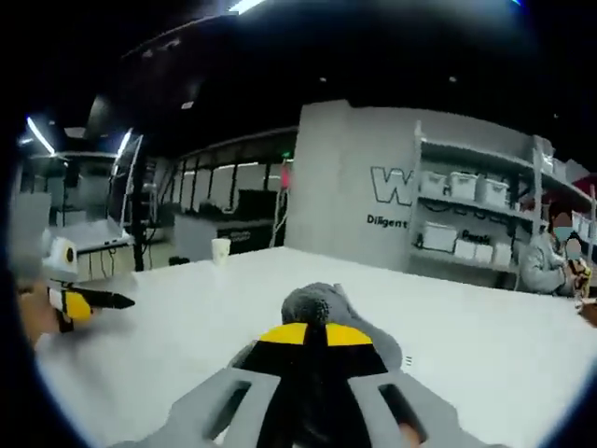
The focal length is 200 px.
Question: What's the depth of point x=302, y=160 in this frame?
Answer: 2.66 metres or so.

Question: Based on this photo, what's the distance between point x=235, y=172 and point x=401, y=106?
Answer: About 3.54 metres.

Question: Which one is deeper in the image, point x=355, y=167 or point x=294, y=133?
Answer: Point x=294, y=133 is further away.

